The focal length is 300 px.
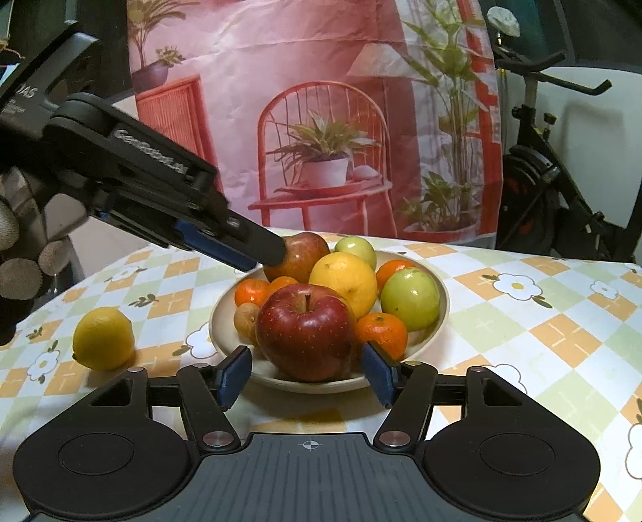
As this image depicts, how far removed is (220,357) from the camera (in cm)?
23.5

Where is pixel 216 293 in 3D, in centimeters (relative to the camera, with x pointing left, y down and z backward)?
(10.5, 1.4, -33.7)

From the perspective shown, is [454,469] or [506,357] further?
[506,357]

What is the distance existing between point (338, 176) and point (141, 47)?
760mm

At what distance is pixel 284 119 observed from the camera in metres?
0.781

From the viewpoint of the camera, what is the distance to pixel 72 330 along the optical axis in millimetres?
302

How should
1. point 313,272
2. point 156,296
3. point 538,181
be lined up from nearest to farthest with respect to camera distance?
point 313,272 < point 156,296 < point 538,181

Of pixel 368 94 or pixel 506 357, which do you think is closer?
pixel 506 357

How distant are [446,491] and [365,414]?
135 mm

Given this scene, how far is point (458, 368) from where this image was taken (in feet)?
0.601

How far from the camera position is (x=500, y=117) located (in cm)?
87.6

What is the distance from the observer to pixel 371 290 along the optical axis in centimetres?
21.6

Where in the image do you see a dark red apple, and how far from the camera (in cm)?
(307, 332), 15.7 cm

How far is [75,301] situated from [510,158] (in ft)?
4.685

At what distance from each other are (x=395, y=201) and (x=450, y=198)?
229mm

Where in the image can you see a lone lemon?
(104, 338)

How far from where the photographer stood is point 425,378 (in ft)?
0.283

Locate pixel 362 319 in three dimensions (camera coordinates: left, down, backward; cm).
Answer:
(-3.8, 2.6, -20.1)

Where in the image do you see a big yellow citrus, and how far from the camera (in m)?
(342,281), 0.208 m

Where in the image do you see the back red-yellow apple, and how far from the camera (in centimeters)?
[305,253], 26.5 centimeters

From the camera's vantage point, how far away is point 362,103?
31.09 inches

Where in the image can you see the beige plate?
(419, 343)
